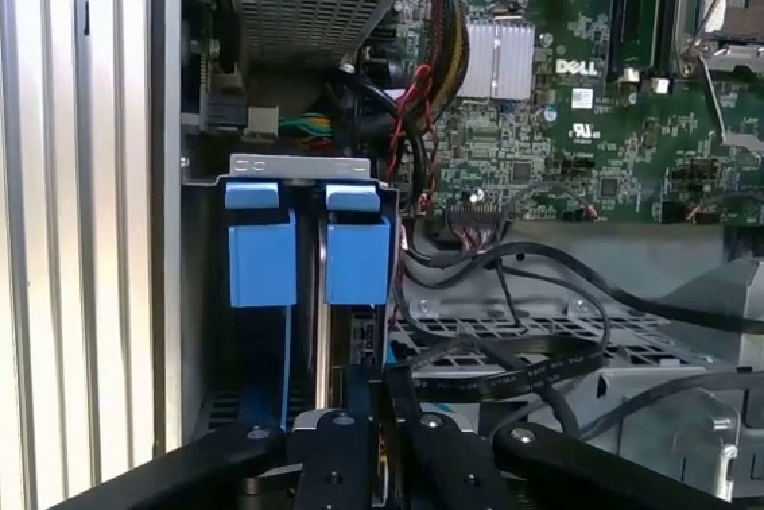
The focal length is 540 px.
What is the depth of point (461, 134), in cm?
31.1
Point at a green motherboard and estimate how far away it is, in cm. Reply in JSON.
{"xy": [602, 149], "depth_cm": 32.5}
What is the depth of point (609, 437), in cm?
25.3
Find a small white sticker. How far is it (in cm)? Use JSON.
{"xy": [582, 96], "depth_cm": 31.8}
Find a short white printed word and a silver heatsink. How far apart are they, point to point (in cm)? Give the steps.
Short white printed word: pixel (588, 65), depth ≈ 31.7 cm
Silver heatsink: pixel (499, 60), depth ≈ 30.3 cm
Difference in the image plane ≈ 5.8 cm
Depth difference = 31.7 − 30.3 = 1.4 cm
Distance = √(difference in the image plane² + depth difference²) = √(5.8² + 1.4²) = 6.0 cm
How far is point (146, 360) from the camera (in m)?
0.321
